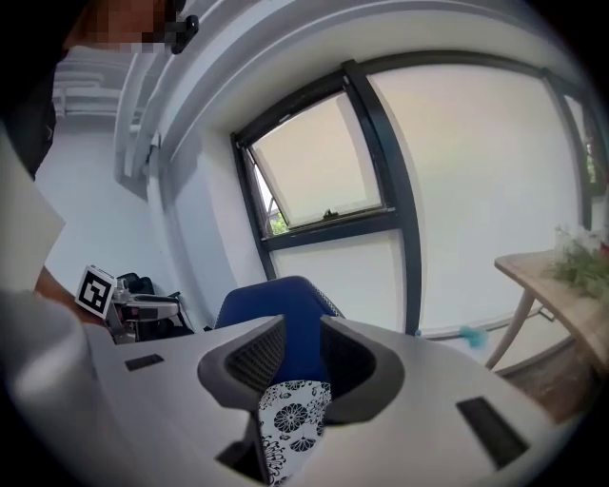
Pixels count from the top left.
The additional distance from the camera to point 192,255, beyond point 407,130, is 19.9in.
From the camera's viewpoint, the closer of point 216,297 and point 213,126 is point 213,126.
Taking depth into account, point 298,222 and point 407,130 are 31.4in apart.
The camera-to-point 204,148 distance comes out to 25.4in.
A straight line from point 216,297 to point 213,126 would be 46.6in long.
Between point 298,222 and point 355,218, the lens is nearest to point 355,218.
